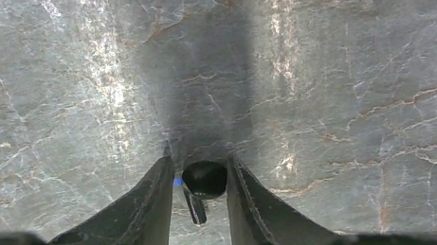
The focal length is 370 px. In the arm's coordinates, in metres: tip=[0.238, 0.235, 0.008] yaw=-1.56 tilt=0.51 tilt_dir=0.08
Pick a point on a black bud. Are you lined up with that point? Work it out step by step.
Black bud: at (206, 178)
Where the gripper would land: (199, 165)
Error right in the image: about 0.003 m
Error up in the image: about -0.005 m
Image right, in the arm's axes = (cos(yaw), sin(yaw)) = (cos(-1.56), sin(-1.56)) = (0.011, -1.000)
Image up, in the arm's axes = (-sin(yaw), cos(yaw)) = (1.000, 0.011)
Move = error right * image right + error up * image up = 0.003 * (0.011, -1.000) + (-0.005) * (1.000, 0.011) = (-0.005, -0.003) m
New position = tip + move = (0.238, 0.235) + (-0.005, -0.003) = (0.233, 0.232) m
Distance to move = sqrt((-0.005)^2 + (-0.003)^2) = 0.006 m
Lined up (within 0.02 m)? 0.006 < 0.02, so yes
